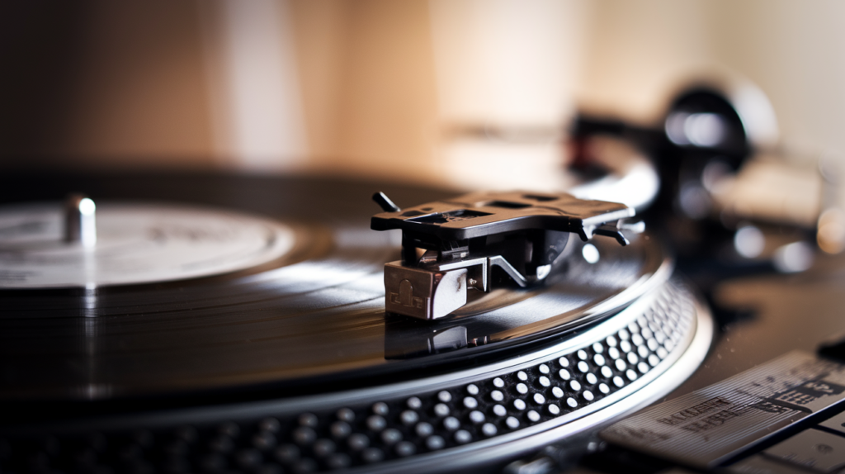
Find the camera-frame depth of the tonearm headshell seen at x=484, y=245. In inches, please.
8.0 inches
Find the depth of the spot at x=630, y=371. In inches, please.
8.0 inches
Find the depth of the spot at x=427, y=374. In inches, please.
7.1 inches
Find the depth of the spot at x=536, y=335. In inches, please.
7.5 inches
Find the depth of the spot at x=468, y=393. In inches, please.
7.2 inches
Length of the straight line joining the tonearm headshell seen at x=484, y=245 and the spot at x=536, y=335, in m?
0.022 metres
